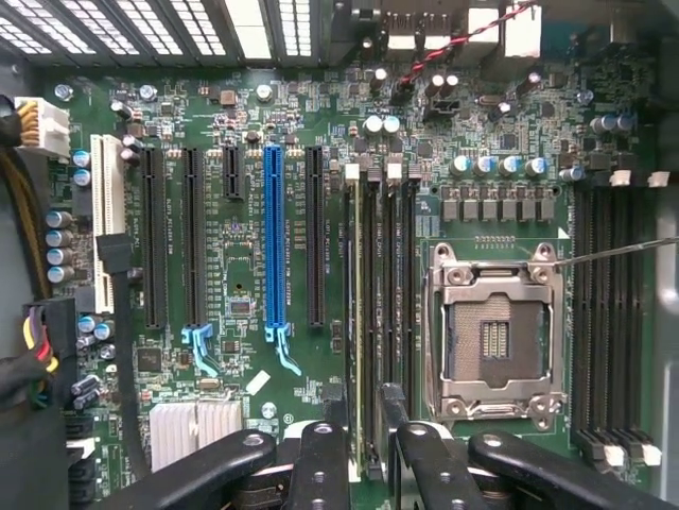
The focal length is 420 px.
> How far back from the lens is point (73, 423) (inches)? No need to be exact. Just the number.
8
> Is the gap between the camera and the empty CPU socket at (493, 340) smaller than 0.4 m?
yes
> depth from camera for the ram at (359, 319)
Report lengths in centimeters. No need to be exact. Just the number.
22
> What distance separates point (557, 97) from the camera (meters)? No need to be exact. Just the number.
0.22
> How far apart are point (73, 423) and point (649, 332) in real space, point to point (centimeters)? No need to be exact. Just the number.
31
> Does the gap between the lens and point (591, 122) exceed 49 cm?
no
